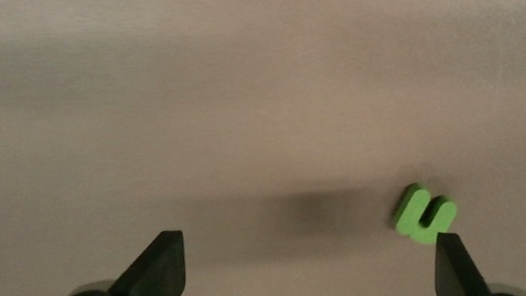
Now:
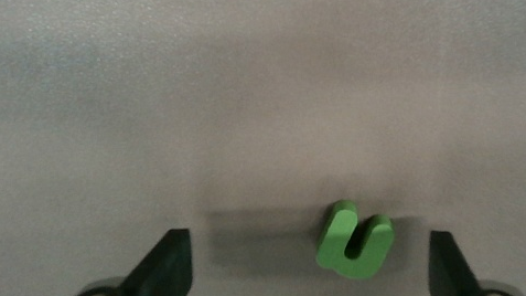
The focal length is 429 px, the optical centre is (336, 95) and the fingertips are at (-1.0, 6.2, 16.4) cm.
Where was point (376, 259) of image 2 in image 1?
[442, 228]
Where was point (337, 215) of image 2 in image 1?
[415, 194]
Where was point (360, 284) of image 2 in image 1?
[428, 248]
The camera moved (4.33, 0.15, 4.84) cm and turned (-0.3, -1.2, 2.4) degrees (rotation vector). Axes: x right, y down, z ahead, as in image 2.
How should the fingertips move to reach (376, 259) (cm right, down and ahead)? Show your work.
Same point in image 1: (442, 228)
Lens distortion: small
With the camera's turn undone = (442, 228) rotated by (0.3, 1.2, -2.4) degrees = (457, 222)
Shift in x = 457 - 376 = 81 px
Pixels from centre = 457 - 336 = 121 px
Depth = (focal length · move right - pixels from centre · move ahead) / shift = (429 · 4.33 - 121 · 4.84) / 81 = (1857.57 - 585.64) / 81 = 1271.93 / 81 = 15.7 cm
Right of the camera = (x - centre x) · depth / focal length = (376 - 336) · 15.7 / 429 = 1.5 cm
Down from the camera = (y - centre y) · depth / focal length = (259 - 95) · 15.7 / 429 = 6.0 cm
Offset = (right, down, depth) - fingertips = (1.5, 6.0, 15.7) - (-1.0, 6.2, 16.4) = (2.5, -0.2, -0.7) cm
Would closing now pinch that exact spot? maybe
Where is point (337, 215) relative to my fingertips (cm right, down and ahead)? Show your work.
Same point in image 1: (415, 194)
Lens distortion: small
With the camera's turn undone = (415, 194) rotated by (0.3, 1.2, -2.4) degrees = (428, 188)
Shift in x = 428 - 337 = 91 px
Pixels from centre = 428 - 336 = 92 px
Depth = (focal length · move right - pixels from centre · move ahead) / shift = (429 · 4.33 - 92 · 4.84) / 91 = (1857.57 - 445.28) / 91 = 1412.29 / 91 = 15.5 cm
Right of the camera = (x - centre x) · depth / focal length = (337 - 336) · 15.5 / 429 = 0.0 cm
Down from the camera = (y - centre y) · depth / focal length = (215 - 95) · 15.5 / 429 = 4.3 cm
Offset = (right, down, depth) - fingertips = (0.0, 4.3, 15.5) - (-1.0, 6.2, 16.4) = (1.0, -1.9, -0.9) cm
Would closing now pinch that exact spot? no
